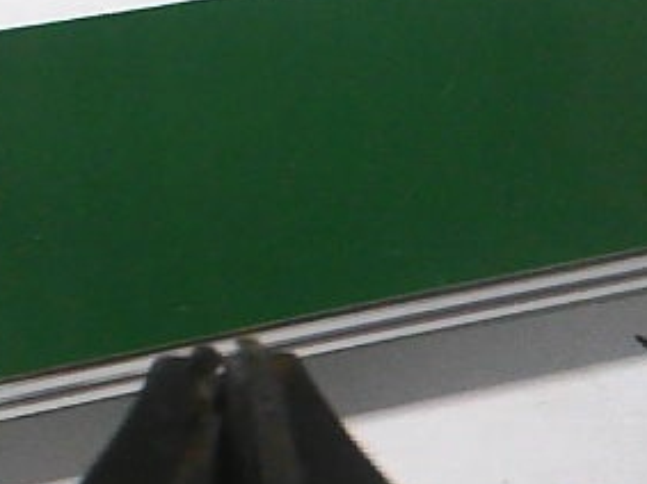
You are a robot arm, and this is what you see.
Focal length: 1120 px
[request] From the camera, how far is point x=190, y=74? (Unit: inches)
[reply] 16.0
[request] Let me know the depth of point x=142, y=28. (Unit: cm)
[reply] 41.7
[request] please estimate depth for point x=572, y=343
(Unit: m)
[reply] 0.435
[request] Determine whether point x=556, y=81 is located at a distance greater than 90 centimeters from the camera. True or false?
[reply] false
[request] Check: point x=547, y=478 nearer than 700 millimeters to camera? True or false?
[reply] true
